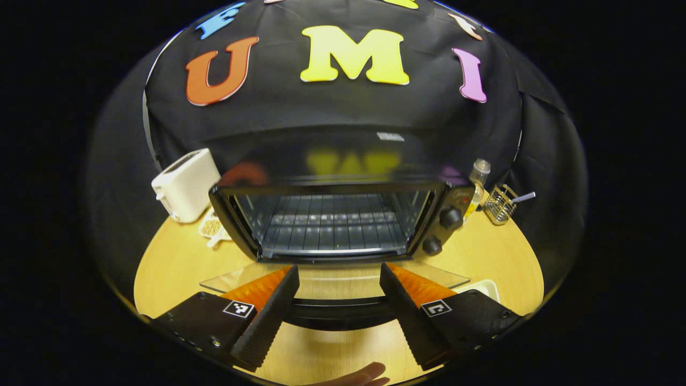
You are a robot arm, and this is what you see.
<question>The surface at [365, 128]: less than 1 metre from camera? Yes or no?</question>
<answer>Yes.</answer>
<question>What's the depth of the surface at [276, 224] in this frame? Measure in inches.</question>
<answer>Looking through the camera, the surface at [276, 224] is about 11.4 inches away.</answer>
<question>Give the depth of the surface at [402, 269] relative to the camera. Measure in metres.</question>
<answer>In this image, the depth of the surface at [402, 269] is roughly 0.127 metres.</answer>
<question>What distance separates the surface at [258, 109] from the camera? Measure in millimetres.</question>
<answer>The surface at [258, 109] sits 413 millimetres from the camera.</answer>
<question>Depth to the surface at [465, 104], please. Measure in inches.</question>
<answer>The camera sees the surface at [465, 104] at a depth of 16.1 inches.</answer>
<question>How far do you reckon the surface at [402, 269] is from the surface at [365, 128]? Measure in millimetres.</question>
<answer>The straight-line distance between the surface at [402, 269] and the surface at [365, 128] is 468 millimetres.</answer>
